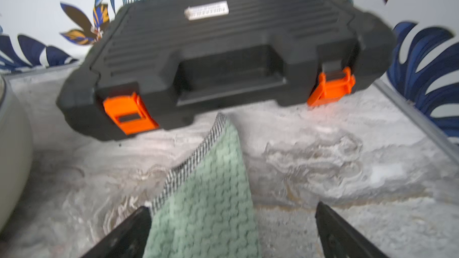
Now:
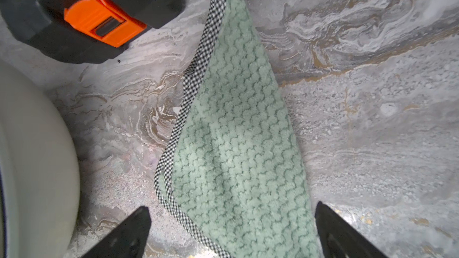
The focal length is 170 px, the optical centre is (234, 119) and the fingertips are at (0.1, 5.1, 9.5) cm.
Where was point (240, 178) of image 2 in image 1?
out of view
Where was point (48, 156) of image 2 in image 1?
out of view
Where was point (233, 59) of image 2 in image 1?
[218, 169]
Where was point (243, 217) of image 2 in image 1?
out of view
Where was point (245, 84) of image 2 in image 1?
[223, 195]
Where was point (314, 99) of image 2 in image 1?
[287, 230]
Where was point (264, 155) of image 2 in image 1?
out of view
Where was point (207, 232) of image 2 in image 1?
out of view
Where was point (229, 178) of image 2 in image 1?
out of view
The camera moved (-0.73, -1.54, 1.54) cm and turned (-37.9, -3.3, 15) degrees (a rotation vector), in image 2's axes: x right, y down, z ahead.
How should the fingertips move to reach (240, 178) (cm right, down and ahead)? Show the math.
Same point in image 1: out of view, so can't triangulate
Estimated depth ≈ 15.2 cm
Right of the camera ≈ 0.5 cm
Down from the camera ≈ 5.0 cm
From the fingertips = (right, down, depth) - fingertips = (0.5, 5.0, 15.2) - (0.1, 5.1, 9.5) = (0.4, -0.1, 5.7) cm
Would the fingertips close on that exact spot? no
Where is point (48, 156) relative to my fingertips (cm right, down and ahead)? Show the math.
Same point in image 1: out of view, so can't triangulate
Estimated depth ≈ 16.1 cm
Right of the camera = (x - centre x) × depth / focal length = (48 - 234) × 16.1 / 170 = -17.6 cm
Down from the camera = (y - centre y) × depth / focal length = (156 - 119) × 16.1 / 170 = 3.5 cm
From the fingertips = (right, down, depth) - fingertips = (-17.6, 3.5, 16.1) - (0.1, 5.1, 9.5) = (-17.7, -1.6, 6.6) cm
Would the fingertips close on that exact spot? no
